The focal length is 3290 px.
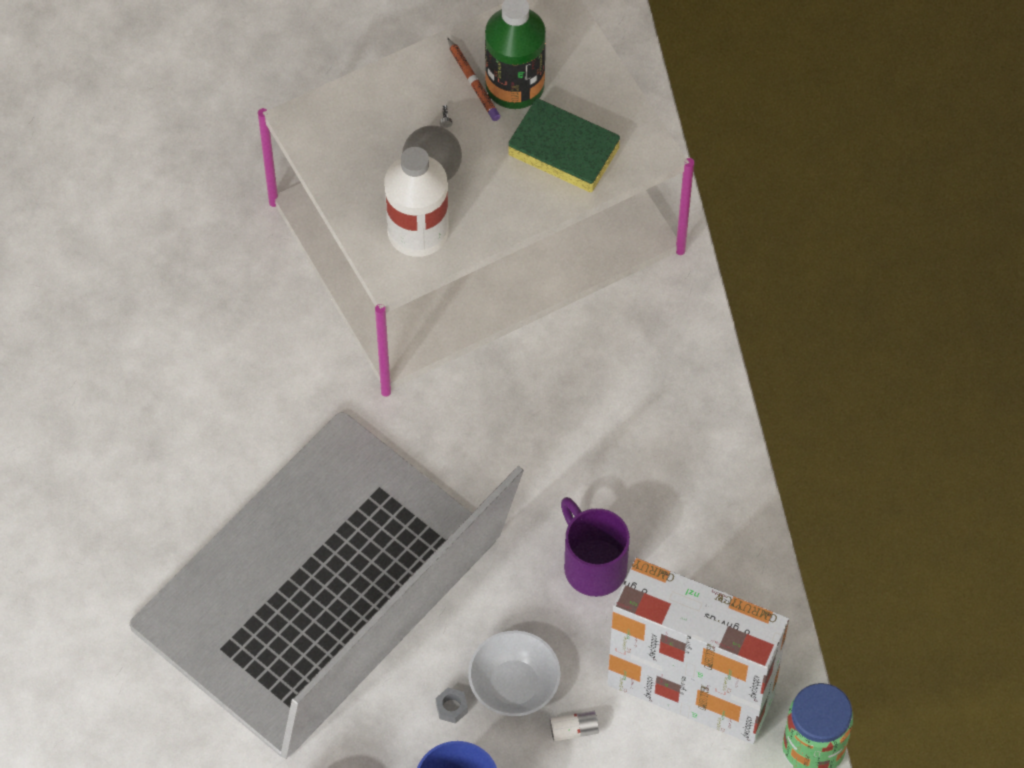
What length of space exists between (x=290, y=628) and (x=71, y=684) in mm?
248

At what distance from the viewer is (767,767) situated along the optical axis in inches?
141.27

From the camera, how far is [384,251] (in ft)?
11.978

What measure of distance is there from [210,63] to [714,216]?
3.548 feet

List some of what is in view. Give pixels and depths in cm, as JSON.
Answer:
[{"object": "battery", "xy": [574, 725], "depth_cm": 358.3}, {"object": "sponge", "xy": [564, 145], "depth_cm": 368.4}]

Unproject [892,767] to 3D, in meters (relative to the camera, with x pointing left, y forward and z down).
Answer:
(-0.514, 4.451, 0.518)

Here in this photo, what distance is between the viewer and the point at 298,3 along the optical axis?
159.14 inches

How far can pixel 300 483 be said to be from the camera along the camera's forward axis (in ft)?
12.239

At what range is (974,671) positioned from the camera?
4515 millimetres

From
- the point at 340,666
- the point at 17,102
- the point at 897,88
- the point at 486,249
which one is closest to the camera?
the point at 340,666

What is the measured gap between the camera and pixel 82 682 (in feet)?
11.916

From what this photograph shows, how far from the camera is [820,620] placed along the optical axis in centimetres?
454.9

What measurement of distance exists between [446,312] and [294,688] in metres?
0.495

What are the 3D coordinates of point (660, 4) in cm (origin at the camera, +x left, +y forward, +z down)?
(-22.6, 501.4, -57.8)

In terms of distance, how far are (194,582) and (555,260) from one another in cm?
57.6

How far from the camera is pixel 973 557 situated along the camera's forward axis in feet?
15.069

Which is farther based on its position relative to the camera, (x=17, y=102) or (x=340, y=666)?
(x=17, y=102)

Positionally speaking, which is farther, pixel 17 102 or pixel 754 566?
pixel 17 102
